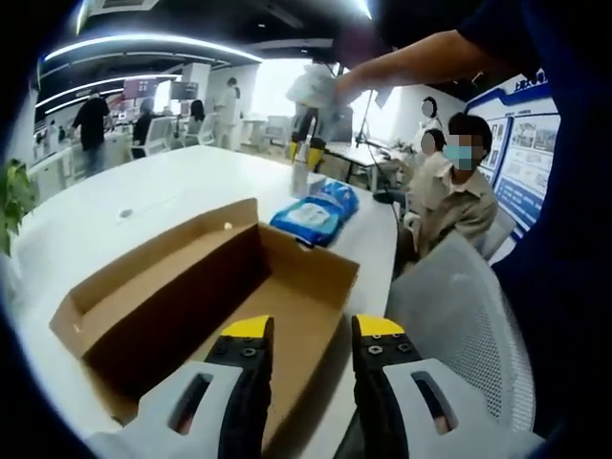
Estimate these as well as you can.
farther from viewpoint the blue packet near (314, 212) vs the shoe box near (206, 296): blue packet
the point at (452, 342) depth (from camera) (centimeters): 17.0
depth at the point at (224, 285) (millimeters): 235
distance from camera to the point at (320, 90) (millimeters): 272
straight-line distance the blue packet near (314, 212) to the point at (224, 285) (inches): 10.6
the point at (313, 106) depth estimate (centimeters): 30.9
